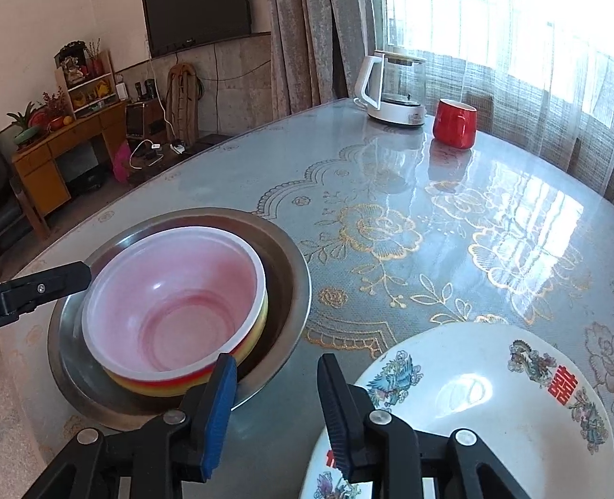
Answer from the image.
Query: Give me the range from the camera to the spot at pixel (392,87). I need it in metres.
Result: Roughly 0.560 m.
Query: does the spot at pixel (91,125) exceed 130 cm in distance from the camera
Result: Yes.
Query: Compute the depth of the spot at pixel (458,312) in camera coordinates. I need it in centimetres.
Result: Roughly 21.2 cm.
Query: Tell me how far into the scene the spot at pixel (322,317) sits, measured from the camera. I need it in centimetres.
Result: Roughly 21.0 cm.
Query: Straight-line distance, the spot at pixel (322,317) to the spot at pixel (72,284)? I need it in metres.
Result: Roughly 0.173 m.
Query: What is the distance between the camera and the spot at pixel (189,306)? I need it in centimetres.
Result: Roughly 20.5 cm.
